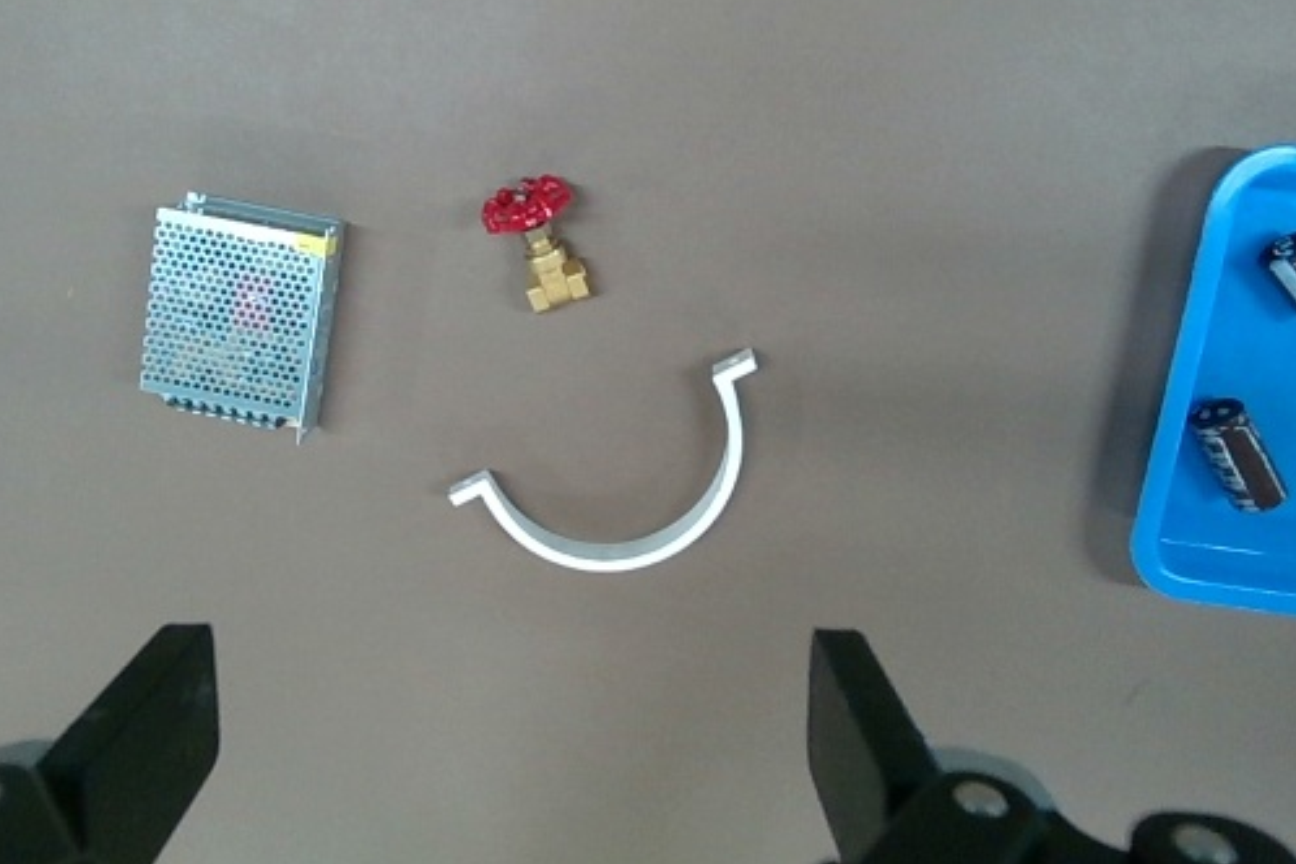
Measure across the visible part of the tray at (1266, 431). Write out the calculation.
Actual size ≈ 26.7 cm
Endpoints: (1266, 149), (1266, 610)
Size in pixels = 610 - 149 = 461 px
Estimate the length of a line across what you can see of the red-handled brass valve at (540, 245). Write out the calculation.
Actual size ≈ 7.4 cm
Endpoints: (518, 180), (560, 303)
Size in pixels = √((560 - 518)² + (303 - 180)²) = 130 px
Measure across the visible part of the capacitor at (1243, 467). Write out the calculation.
Actual size ≈ 6.7 cm
Endpoints: (1208, 400), (1265, 509)
Size in pixels = √((1265 - 1208)² + (509 - 400)²) = 123 px
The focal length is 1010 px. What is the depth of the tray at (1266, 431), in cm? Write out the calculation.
Depth = focal length · actual size / size in pixels = 1010 · 26.7 / 461 = 58.5 cm
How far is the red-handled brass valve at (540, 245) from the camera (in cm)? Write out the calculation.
Depth = focal length · actual size / size in pixels = 1010 · 7.4 / 130 = 57.5 cm
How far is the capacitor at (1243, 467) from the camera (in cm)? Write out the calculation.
Depth = focal length · actual size / size in pixels = 1010 · 6.7 / 123 = 55.0 cm
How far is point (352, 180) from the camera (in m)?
0.597
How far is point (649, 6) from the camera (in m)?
0.569
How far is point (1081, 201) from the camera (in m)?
0.575
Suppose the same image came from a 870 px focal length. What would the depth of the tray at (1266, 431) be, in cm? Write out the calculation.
Depth = focal length · actual size / size in pixels = 870 · 26.7 / 461 = 50.4 cm
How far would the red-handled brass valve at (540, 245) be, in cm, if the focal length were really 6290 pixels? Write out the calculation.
Depth = focal length · actual size / size in pixels = 6290 · 7.4 / 130 = 358.0 cm
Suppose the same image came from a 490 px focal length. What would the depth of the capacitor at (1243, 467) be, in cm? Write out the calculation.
Depth = focal length · actual size / size in pixels = 490 · 6.7 / 123 = 26.7 cm
